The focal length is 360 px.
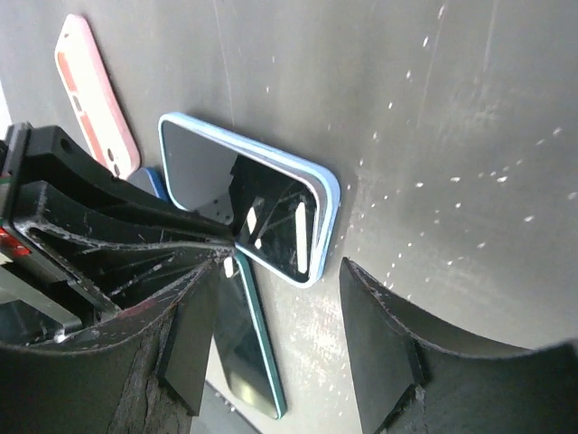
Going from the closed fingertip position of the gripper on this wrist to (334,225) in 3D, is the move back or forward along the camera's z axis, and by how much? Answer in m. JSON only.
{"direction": "forward", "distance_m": 0.050}

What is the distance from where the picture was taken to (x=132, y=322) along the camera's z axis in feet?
0.27

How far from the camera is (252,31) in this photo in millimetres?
198

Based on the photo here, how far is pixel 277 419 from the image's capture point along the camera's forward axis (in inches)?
11.24

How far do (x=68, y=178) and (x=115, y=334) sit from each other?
5.07 inches

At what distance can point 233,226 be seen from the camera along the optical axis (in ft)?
0.80

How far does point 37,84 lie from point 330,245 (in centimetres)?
47.8

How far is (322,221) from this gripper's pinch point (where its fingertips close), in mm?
50

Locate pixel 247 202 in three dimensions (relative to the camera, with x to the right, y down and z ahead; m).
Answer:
(-0.026, -0.011, 0.226)

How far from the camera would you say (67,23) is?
32.6cm

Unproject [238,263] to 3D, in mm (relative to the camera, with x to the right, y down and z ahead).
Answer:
(-35, 31, 251)

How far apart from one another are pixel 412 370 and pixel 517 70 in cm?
11.6

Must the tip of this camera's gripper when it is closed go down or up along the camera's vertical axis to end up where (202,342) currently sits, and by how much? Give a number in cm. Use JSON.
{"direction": "down", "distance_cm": 2.1}

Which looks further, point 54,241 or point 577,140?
point 54,241

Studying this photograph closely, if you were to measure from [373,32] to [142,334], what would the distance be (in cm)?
14.9

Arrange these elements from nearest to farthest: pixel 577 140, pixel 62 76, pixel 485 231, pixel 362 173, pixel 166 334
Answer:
1. pixel 166 334
2. pixel 577 140
3. pixel 485 231
4. pixel 362 173
5. pixel 62 76

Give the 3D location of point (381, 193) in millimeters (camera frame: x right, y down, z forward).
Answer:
(46, -13, 174)

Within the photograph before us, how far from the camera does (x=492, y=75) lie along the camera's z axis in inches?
5.10

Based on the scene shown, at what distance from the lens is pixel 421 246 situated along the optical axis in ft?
0.55

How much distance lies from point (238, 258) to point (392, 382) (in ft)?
0.60

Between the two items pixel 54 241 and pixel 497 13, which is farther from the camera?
pixel 54 241

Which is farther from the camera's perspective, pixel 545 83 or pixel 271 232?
pixel 271 232

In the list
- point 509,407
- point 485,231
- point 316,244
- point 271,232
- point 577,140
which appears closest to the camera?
point 509,407

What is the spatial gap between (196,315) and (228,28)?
17.6 centimetres

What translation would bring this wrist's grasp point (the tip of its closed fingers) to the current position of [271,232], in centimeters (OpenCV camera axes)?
(-0.7, -1.2, 7.0)

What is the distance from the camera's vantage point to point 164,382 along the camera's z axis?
0.08m

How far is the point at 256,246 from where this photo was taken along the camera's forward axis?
234mm
